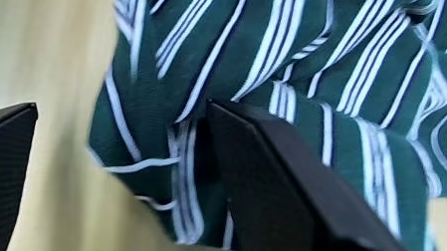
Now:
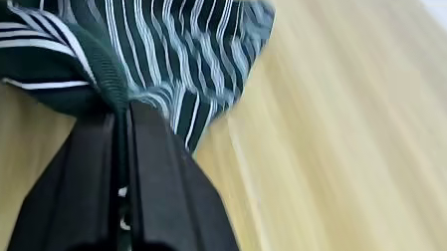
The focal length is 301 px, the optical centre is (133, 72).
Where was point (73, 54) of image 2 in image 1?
moved
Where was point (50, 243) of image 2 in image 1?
on the gripper
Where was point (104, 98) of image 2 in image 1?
on the gripper
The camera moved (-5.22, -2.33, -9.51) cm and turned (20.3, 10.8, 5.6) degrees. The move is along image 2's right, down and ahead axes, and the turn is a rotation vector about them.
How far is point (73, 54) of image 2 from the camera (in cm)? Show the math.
Same point in image 1: it moved, so can't triangulate
Depth by eye ≈ 9.6 cm
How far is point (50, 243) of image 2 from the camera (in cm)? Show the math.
Same point in image 1: it moves with the camera, so can't triangulate
Depth by eye ≈ 5.6 cm
